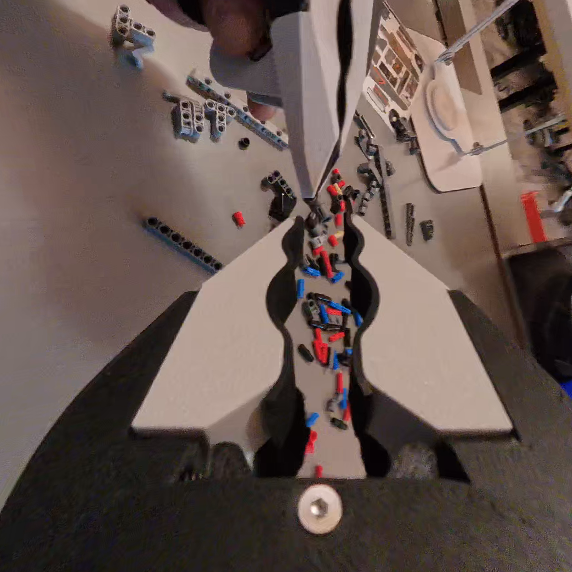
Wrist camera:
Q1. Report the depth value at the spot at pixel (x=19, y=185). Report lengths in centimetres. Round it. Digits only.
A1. 20

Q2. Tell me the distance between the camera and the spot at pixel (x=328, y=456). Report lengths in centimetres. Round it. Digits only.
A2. 29

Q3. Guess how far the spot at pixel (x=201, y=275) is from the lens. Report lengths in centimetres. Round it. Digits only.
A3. 25

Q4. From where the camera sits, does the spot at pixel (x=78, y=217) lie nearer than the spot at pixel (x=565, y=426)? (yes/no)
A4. No

